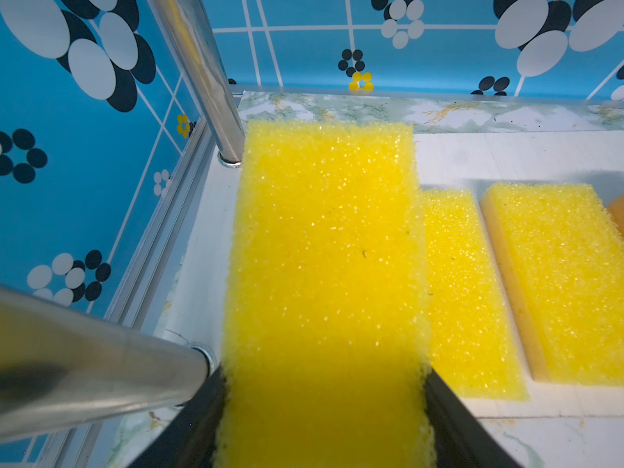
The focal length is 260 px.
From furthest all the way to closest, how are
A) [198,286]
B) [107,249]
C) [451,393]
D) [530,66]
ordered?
[530,66], [107,249], [198,286], [451,393]

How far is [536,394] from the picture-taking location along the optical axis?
14.2cm

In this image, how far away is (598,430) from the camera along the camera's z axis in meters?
0.18

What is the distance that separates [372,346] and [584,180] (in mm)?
243

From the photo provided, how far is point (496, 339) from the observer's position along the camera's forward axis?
0.442ft

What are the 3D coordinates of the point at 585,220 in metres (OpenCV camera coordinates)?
(0.178, -0.008, 0.161)

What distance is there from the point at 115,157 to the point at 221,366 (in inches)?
11.18

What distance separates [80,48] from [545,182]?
410 millimetres

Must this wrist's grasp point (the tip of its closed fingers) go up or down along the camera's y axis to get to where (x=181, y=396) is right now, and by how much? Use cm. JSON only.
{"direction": "down", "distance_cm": 2.9}

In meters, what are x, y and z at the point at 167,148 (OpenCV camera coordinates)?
(-0.193, -0.109, 0.354)

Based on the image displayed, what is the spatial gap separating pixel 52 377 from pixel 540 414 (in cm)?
20.6

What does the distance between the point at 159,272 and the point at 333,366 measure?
28.4cm

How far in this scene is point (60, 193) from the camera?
23.1cm

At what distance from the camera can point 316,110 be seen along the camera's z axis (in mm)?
350

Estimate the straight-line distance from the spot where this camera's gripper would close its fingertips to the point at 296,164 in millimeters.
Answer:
70

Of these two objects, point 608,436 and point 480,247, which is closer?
point 480,247

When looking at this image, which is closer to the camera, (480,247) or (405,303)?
(405,303)

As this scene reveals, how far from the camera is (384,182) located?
0.310 feet

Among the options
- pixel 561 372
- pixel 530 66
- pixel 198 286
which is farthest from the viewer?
pixel 530 66

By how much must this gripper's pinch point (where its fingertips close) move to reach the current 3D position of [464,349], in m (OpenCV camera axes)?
(0.074, 0.010, 0.037)

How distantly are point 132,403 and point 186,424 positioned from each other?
0.06m

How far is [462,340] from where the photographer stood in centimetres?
13.6

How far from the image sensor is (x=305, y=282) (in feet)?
0.29

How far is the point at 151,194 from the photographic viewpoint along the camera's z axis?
334 mm

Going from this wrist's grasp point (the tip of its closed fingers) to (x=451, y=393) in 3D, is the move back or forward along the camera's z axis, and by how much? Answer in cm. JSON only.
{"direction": "back", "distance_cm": 2.3}

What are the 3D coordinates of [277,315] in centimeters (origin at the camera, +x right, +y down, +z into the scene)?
(-1.1, 2.4, 8.7)

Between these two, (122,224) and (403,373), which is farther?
(122,224)
